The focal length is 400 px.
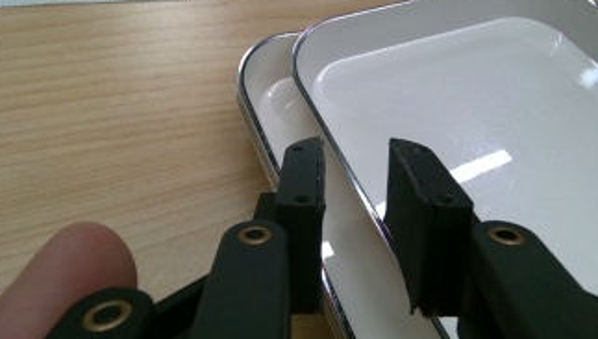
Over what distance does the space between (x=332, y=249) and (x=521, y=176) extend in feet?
0.311

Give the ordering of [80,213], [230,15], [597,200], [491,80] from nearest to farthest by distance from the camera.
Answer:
[80,213], [597,200], [491,80], [230,15]

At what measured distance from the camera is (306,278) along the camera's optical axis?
75 mm

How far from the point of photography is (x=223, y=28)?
0.192m

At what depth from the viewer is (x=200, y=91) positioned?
16.7 centimetres

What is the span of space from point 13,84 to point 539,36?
0.229 metres

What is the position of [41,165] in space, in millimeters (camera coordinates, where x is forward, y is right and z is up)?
(136, -85, 1)

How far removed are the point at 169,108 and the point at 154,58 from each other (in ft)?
0.097

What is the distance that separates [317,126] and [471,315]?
76 millimetres

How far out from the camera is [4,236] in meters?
0.122

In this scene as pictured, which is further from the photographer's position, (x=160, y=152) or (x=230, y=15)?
(x=230, y=15)

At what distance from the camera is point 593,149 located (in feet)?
0.537

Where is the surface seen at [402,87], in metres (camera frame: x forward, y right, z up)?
(0.167, 0.044, 0.035)

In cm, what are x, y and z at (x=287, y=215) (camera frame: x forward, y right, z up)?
(7.4, -0.2, -0.8)

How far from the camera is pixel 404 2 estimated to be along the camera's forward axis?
0.168 metres

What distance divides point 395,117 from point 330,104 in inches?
1.05

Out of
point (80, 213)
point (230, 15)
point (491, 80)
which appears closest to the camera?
point (80, 213)

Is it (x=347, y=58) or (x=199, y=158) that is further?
(x=347, y=58)

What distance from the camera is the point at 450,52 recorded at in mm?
179

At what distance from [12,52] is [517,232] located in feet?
0.608

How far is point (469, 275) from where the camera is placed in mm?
69

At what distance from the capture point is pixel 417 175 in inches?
3.20
